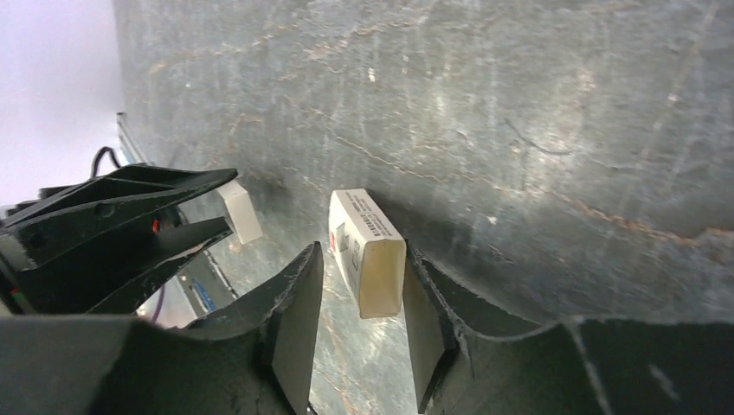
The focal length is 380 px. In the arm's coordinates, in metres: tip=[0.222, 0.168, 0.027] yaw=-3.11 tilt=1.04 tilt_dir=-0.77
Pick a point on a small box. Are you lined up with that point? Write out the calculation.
Small box: pixel (365, 239)
Where the gripper would land, going straight down: (361, 250)
Offset right in the picture ≈ 0.018 m
Offset up in the picture ≈ 0.011 m
Picture right, in the arm's axes = (cos(yaw), sin(yaw)) = (cos(-3.11), sin(-3.11)) = (-1.000, -0.032)
Picture up, in the arm's axes = (-sin(yaw), cos(yaw)) = (0.032, -1.000)
Move = offset right * picture right + offset up * picture up = 0.018 * (-1.000, -0.032) + 0.011 * (0.032, -1.000) = (-0.018, -0.012) m
Goal = tip + move = (0.222, 0.168) + (-0.018, -0.012) = (0.204, 0.156) m
Distance to move = sqrt((-0.018)^2 + (-0.012)^2) = 0.022 m
Lined up (within 0.02 m)? 0.022 >= 0.02, so no
